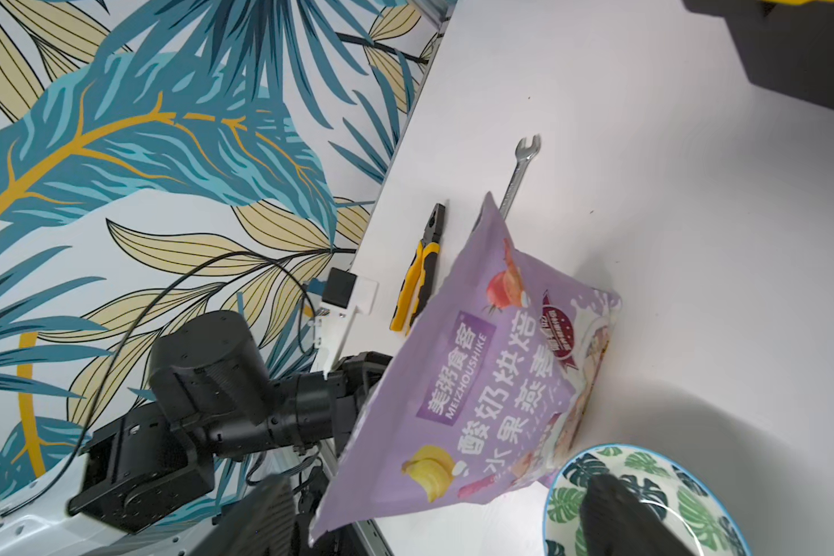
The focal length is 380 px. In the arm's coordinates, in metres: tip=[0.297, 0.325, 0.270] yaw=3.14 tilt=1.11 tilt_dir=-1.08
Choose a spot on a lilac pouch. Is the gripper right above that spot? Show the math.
Lilac pouch: pixel (470, 416)
Where the gripper would land: (682, 481)
Error right in the picture ≈ -0.065 m
Error up in the picture ≈ 0.030 m
Picture right, in the arm's axes = (cos(yaw), sin(yaw)) = (cos(3.14), sin(3.14)) = (-1.000, 0.002)
Picture up, in the arm's axes = (-sin(yaw), cos(yaw)) = (-0.002, -1.000)
Move = error right × picture right + error up × picture up = -0.065 × (-1.000, 0.002) + 0.030 × (-0.002, -1.000) = (0.065, -0.030) m
Goal = tip + move = (0.297, 0.325) + (0.065, -0.030) = (0.362, 0.295) m
Distance to move = √(0.065² + (-0.030)²) = 0.072 m
Lined up (within 0.02 m)? 0.072 ≥ 0.02, so no
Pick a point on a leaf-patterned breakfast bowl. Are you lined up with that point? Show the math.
Leaf-patterned breakfast bowl: pixel (663, 485)
Where the gripper would land: (682, 481)
Error right in the picture ≈ -0.016 m
Error up in the picture ≈ -0.002 m
Picture right, in the arm's axes = (cos(yaw), sin(yaw)) = (cos(3.14), sin(3.14)) = (-1.000, 0.002)
Picture up, in the arm's axes = (-sin(yaw), cos(yaw)) = (-0.002, -1.000)
Move = error right × picture right + error up × picture up = -0.016 × (-1.000, 0.002) + (-0.002) × (-0.002, -1.000) = (0.016, 0.002) m
Goal = tip + move = (0.297, 0.325) + (0.016, 0.002) = (0.313, 0.327) m
Distance to move = √(0.016² + 0.002²) = 0.016 m
Lined up (within 0.02 m)? 0.016 < 0.02, so yes
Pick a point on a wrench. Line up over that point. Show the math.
Wrench: pixel (523, 151)
Where the gripper would land: (682, 481)
Error right in the picture ≈ -0.096 m
Error up in the picture ≈ 0.322 m
Picture right, in the arm's axes = (cos(yaw), sin(yaw)) = (cos(3.14), sin(3.14)) = (-1.000, 0.002)
Picture up, in the arm's axes = (-sin(yaw), cos(yaw)) = (-0.002, -1.000)
Move = error right × picture right + error up × picture up = -0.096 × (-1.000, 0.002) + 0.322 × (-0.002, -1.000) = (0.095, -0.322) m
Goal = tip + move = (0.297, 0.325) + (0.095, -0.322) = (0.392, 0.003) m
Distance to move = √(0.095² + (-0.322)²) = 0.336 m
Lined up already (within 0.02 m)? 0.336 ≥ 0.02, so no
